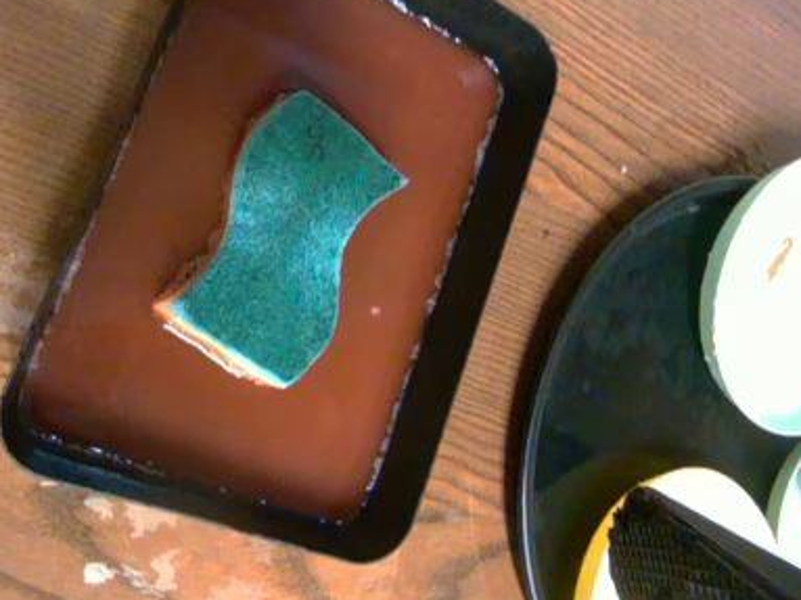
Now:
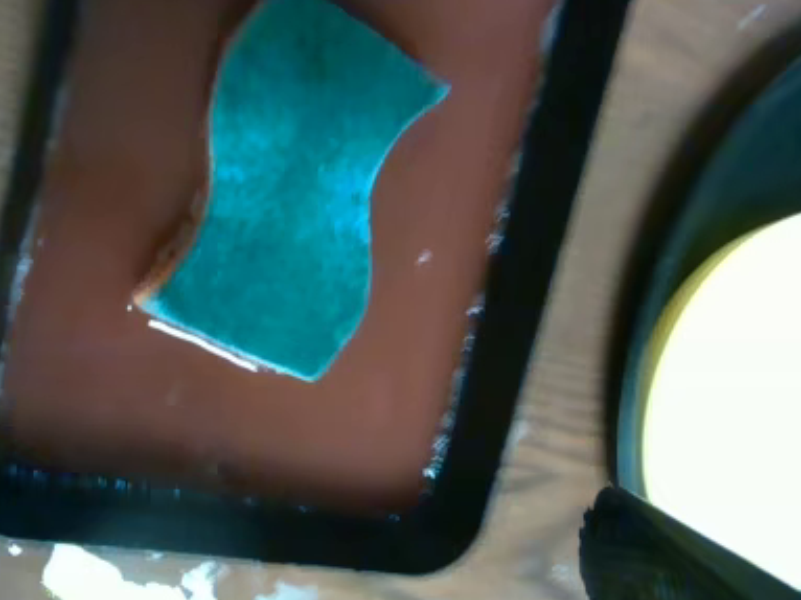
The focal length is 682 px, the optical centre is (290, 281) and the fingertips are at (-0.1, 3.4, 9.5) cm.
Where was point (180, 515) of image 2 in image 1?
[165, 486]
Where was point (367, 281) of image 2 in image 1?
[335, 314]
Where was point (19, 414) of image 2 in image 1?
[46, 388]
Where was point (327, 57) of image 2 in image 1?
[325, 145]
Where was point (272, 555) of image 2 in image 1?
[240, 525]
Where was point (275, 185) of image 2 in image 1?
[277, 230]
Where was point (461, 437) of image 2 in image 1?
[393, 458]
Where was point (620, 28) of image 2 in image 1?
[530, 160]
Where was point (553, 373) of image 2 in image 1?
[468, 421]
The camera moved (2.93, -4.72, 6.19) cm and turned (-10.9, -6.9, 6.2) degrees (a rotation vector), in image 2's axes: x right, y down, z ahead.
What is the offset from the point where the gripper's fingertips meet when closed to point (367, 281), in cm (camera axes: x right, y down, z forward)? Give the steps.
In image 1: (335, 314)
Lens distortion: small
Without the rotation = (335, 314) rotated by (10.9, 6.9, -6.2) degrees = (416, 173)
Shift in y = 173 - 281 = -108 px
Pixels from centre = 173 - 281 = -108 px
Depth = (focal length * move down - pixels from centre * move ahead) / shift = (682 * (-4.72) - (-108) * 6.19) / (-108) = (-3219.04 - (-668.52)) / (-108) = -2550.52 / (-108) = 23.6 cm
Right of the camera = (x - centre x) * depth / focal length = (367 - 290) * 23.6 / 682 = 2.7 cm
Down from the camera = (y - centre y) * depth / focal length = (281 - 281) * 23.6 / 682 = 0.0 cm
From the fingertips = (right, down, depth) - fingertips = (2.7, 0.0, 23.6) - (-0.1, 3.4, 9.5) = (2.8, -3.4, 14.1) cm
Between the fingers? no
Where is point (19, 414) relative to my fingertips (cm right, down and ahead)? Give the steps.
In image 1: (46, 388)
Lens distortion: small
Without the rotation = (46, 388) rotated by (10.9, 6.9, -6.2) degrees = (143, 276)
Shift in y = 276 - 414 = -138 px
Pixels from centre = 276 - 281 = -5 px
Depth = (focal length * move down - pixels from centre * move ahead) / shift = (682 * (-4.72) - (-5) * 6.19) / (-138) = (-3219.04 - (-30.95)) / (-138) = -3188.09 / (-138) = 23.1 cm
Right of the camera = (x - centre x) * depth / focal length = (19 - 290) * 23.1 / 682 = -9.2 cm
Down from the camera = (y - centre y) * depth / focal length = (414 - 281) * 23.1 / 682 = 4.5 cm
From the fingertips = (right, down, depth) - fingertips = (-9.2, 4.5, 23.1) - (-0.1, 3.4, 9.5) = (-9.1, 1.1, 13.6) cm
Between the fingers? no
